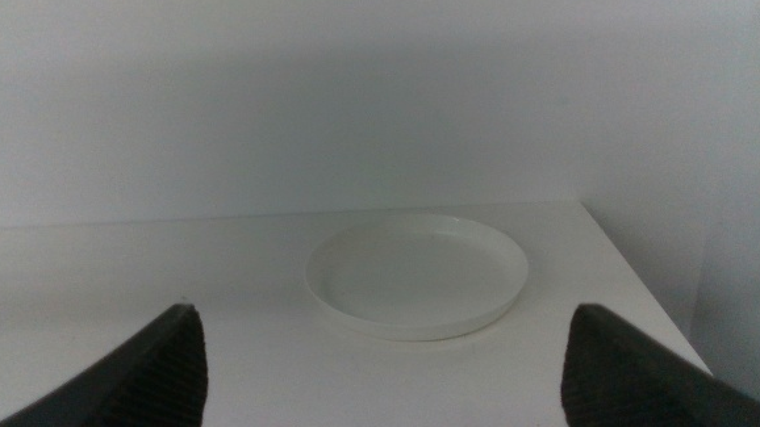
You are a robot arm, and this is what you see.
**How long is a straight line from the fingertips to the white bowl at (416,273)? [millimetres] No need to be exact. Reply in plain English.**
405 millimeters, roughly.

